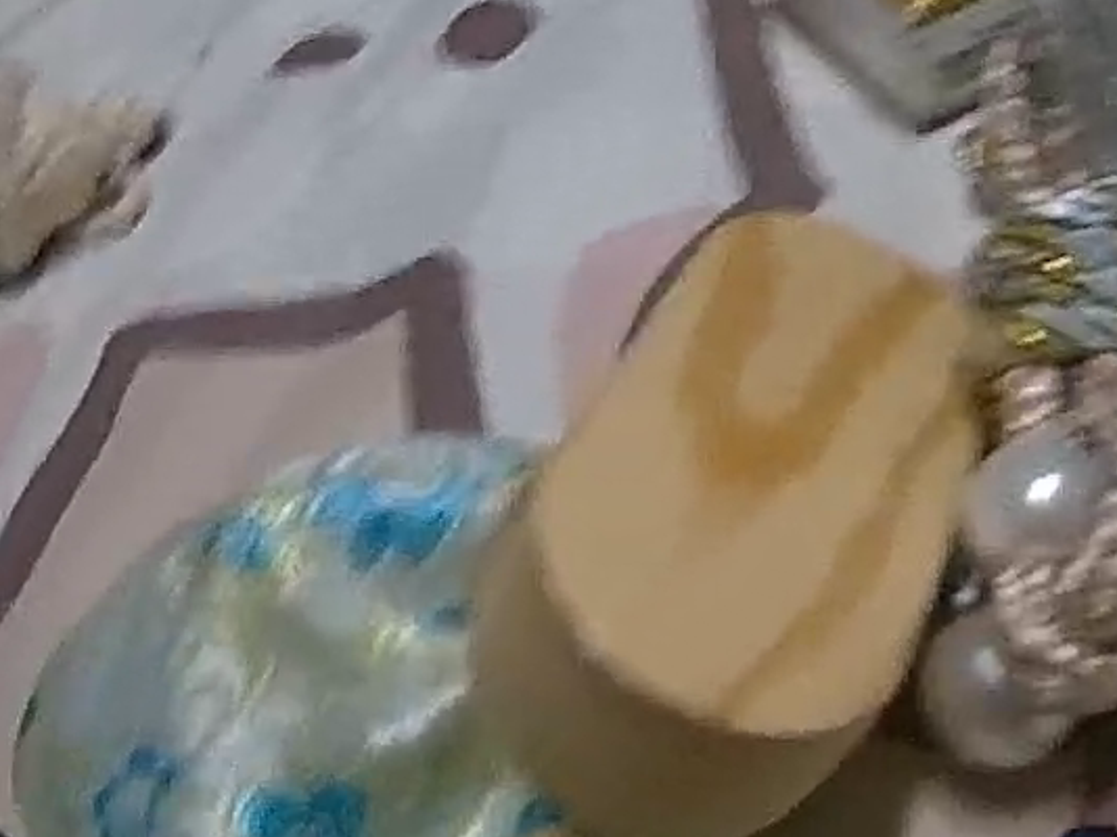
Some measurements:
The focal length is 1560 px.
Is the wooden oval box near [741, 522] too wide to fit in the gripper, which opens to 9 cm?
[A] Yes
[B] No
Answer: [B]
If the wooden oval box near [741, 522] were picked up and set down at the blue-flowered satin pouch, which way would it have moved across the image: left or right?
[A] right
[B] left
Answer: [B]
Hey, in this wrist-cam shot, is the wooden oval box near [741, 522] down or up from the blue-flowered satin pouch?
[A] up
[B] down
Answer: [A]
